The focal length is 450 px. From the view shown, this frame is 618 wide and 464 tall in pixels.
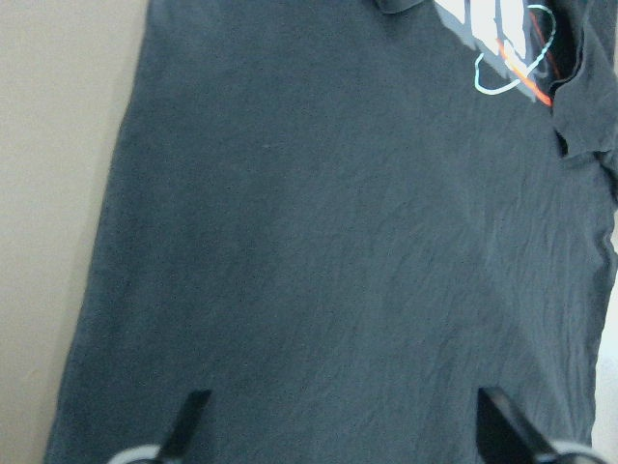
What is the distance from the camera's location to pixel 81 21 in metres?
0.225

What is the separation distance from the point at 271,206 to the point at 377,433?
0.150 meters

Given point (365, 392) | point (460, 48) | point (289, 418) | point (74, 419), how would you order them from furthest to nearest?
1. point (460, 48)
2. point (365, 392)
3. point (289, 418)
4. point (74, 419)

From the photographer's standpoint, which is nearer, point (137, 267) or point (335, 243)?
point (137, 267)

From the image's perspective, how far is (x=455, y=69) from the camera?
0.365 m

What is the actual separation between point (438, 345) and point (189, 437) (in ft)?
0.776

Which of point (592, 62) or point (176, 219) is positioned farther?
point (592, 62)

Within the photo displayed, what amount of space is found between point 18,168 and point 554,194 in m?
0.425

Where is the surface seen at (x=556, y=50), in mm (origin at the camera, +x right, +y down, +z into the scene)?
(250, -186, 453)

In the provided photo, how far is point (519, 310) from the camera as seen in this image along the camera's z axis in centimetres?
35.9

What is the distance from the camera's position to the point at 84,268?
20.5 centimetres

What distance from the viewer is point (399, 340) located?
29.3cm

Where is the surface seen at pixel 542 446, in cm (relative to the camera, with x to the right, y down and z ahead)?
(5.4, 4.9, 10.3)

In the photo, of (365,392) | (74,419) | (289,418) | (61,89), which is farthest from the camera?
(365,392)

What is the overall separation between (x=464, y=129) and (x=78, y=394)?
1.058 feet

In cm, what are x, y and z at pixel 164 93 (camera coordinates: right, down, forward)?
(-7.6, -7.5, 23.7)

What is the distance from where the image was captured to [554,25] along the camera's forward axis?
0.453m

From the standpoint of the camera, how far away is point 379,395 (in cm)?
27.5

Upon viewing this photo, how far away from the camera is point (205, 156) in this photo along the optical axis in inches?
9.52

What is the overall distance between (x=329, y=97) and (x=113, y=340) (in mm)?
191

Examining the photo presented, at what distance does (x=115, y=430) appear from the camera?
19.8 cm

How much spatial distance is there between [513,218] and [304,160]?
20.7cm

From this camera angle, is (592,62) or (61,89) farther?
(592,62)
